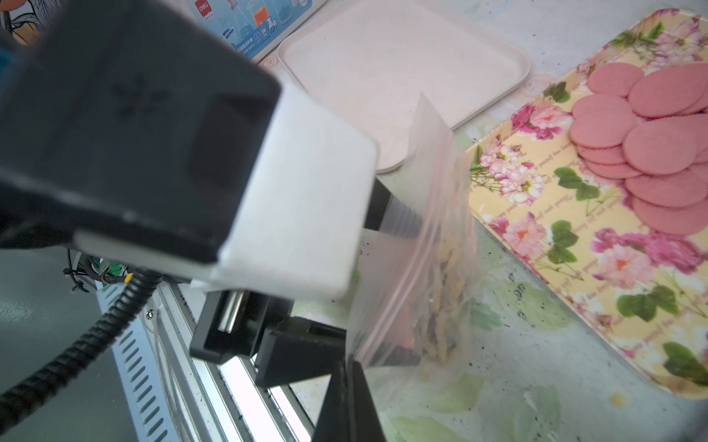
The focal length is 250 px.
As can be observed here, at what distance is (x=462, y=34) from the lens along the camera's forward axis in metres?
0.33

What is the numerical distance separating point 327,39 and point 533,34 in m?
0.28

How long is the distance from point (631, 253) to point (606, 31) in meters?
0.26

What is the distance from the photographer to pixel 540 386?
0.17 meters

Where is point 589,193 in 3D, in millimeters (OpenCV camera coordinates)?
(209, -30, 213)

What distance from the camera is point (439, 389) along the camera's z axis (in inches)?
7.35

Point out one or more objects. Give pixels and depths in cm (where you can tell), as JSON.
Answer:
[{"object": "ziploc bag", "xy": [421, 244]}, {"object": "floral tray", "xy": [575, 230], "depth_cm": 20.5}]

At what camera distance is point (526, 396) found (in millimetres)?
174

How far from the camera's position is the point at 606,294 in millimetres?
184

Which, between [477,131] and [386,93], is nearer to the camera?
[477,131]

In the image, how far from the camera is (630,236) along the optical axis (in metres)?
0.19

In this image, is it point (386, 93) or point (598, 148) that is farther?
point (386, 93)

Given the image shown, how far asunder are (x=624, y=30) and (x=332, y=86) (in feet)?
1.10

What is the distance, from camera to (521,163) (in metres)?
0.24

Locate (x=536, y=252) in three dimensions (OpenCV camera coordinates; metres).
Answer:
(0.157, 0.017, 0.206)

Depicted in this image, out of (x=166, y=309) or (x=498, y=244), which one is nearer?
(x=498, y=244)

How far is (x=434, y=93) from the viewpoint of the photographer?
29.9 cm

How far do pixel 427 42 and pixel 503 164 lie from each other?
8.13 inches
